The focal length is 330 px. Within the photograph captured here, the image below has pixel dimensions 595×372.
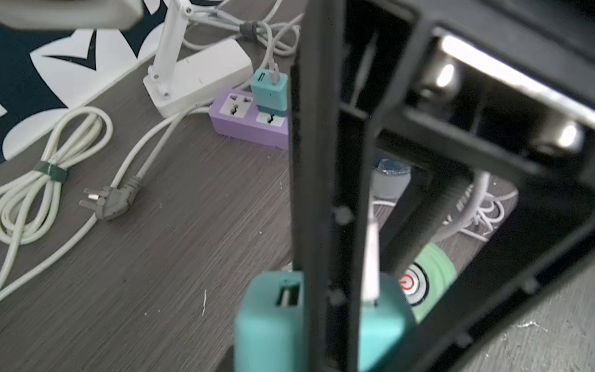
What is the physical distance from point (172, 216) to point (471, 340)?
1.223ft

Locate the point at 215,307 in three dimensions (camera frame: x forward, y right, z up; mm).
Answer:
(333, -78, -110)

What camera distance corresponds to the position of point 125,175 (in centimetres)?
42.6

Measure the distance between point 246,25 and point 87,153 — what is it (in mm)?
284

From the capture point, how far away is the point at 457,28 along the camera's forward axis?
0.04 meters

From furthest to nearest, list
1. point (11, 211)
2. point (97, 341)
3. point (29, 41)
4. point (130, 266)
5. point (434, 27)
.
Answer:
1. point (29, 41)
2. point (11, 211)
3. point (130, 266)
4. point (97, 341)
5. point (434, 27)

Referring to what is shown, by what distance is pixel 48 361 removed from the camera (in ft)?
1.06

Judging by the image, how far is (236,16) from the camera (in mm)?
584

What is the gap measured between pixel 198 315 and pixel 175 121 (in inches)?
9.31

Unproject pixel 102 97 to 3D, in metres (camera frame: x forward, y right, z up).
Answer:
(0.505, -0.283, 0.122)

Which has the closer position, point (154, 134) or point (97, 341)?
point (97, 341)

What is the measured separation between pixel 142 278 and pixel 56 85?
32.3 cm

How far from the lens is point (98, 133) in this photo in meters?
0.45

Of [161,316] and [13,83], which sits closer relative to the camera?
[161,316]

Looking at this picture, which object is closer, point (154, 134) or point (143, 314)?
point (143, 314)

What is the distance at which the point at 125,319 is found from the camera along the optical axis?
336 mm

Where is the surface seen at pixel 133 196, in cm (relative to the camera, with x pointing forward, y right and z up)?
(40.3, -18.9, -1.1)

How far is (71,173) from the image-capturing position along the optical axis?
436mm

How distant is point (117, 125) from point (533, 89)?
20.23 inches

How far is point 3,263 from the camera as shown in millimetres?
375

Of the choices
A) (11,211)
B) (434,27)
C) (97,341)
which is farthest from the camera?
(11,211)

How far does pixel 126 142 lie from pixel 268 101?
0.675 feet

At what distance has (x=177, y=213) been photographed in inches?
15.39
